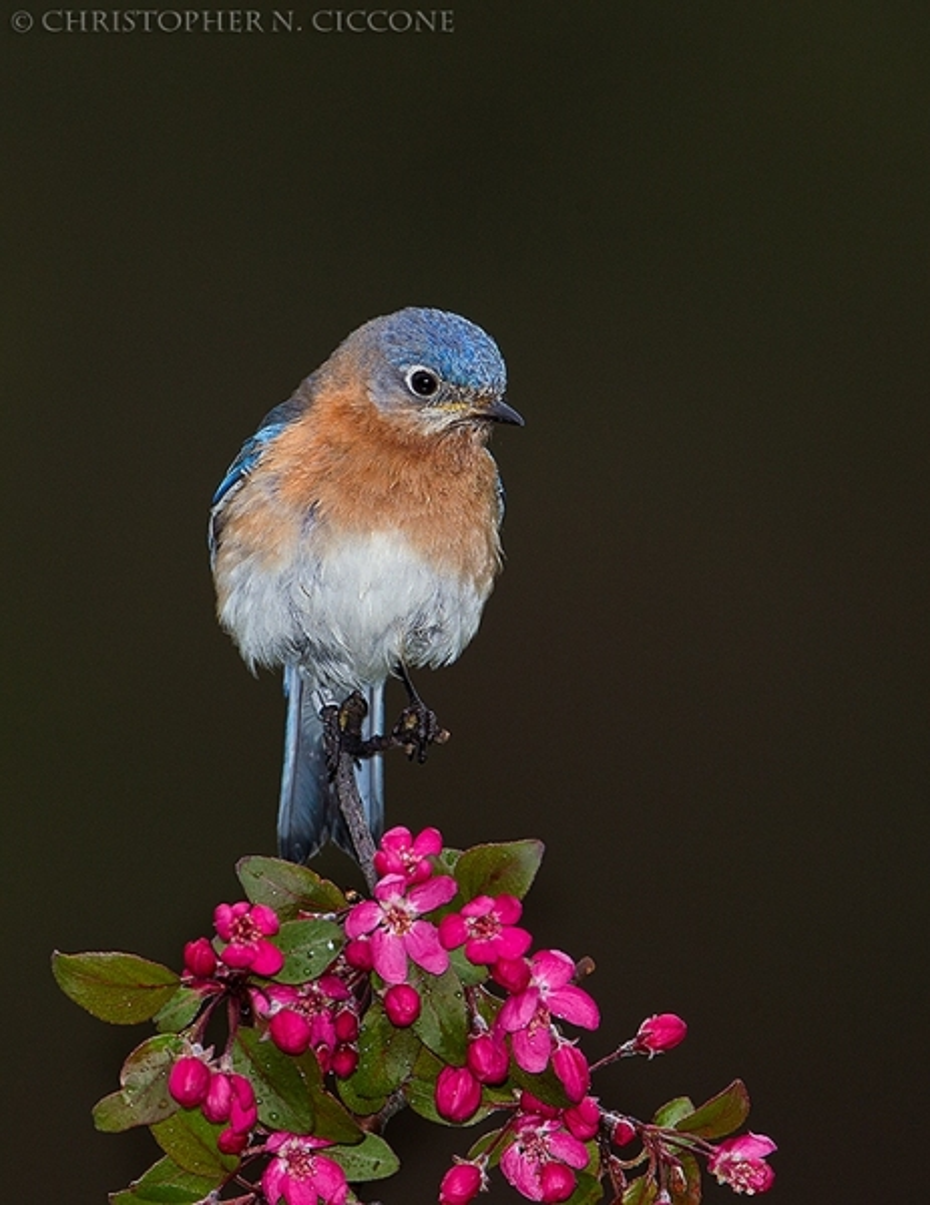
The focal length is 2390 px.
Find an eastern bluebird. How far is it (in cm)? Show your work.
Position in the image: (362, 539)
Edge pixels: (282, 852), (422, 310)
Size in the image = sqrt((422 - 282)^2 + (852 - 310)^2) = 560 px
Real size: about 14.5 cm
Depth = focal length * real size / size in the image = 2390 * 14.5 / 560 = 61.9 cm
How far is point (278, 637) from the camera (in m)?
0.624
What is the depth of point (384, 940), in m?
0.430
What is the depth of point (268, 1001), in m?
0.438
